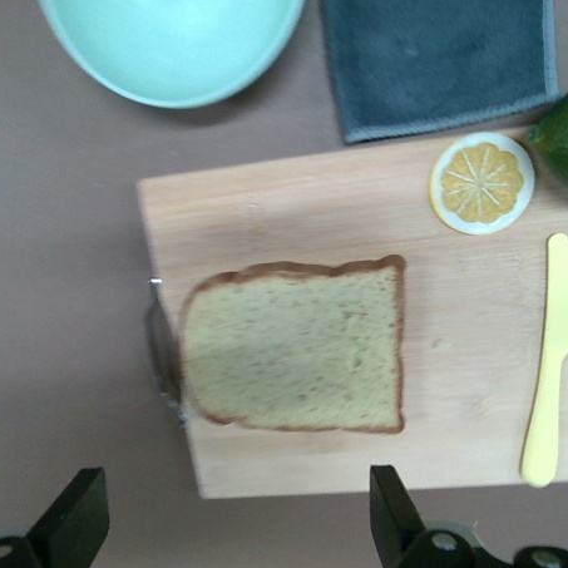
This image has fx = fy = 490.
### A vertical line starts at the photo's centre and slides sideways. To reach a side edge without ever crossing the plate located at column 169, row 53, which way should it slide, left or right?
right

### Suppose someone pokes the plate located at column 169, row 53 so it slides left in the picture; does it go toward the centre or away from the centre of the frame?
away from the centre

